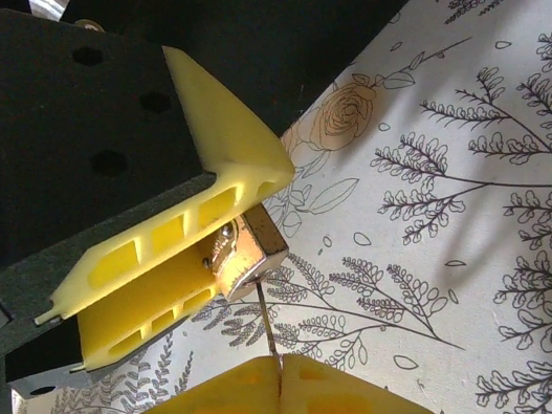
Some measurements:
Question: what depth is the spot at pixel [360, 157] at
(in meters) Use a full sentence.
Answer: Measured from the camera, the spot at pixel [360, 157] is 0.134 meters away.

Question: Now determine: the spot at pixel [476, 276] or the spot at pixel [350, 383], which is farther from the camera? Use a full sentence.
Answer: Between the spot at pixel [476, 276] and the spot at pixel [350, 383], the one lying at greater depth is the spot at pixel [476, 276].

Question: How far from the camera would you say the spot at pixel [36, 118] is? (in meters) Use a full sentence.
Answer: The depth of the spot at pixel [36, 118] is 0.069 meters.

Question: Next: the spot at pixel [434, 125] or the spot at pixel [276, 216], which is closer to the camera? Use a full sentence.
Answer: In the comparison between the spot at pixel [434, 125] and the spot at pixel [276, 216], the closer to the camera is the spot at pixel [434, 125].

Question: Please tell me the depth of the spot at pixel [399, 43] as seen from the camera. (in meters) Use a full sentence.
Answer: The distance between the lens and the spot at pixel [399, 43] is 0.138 meters.

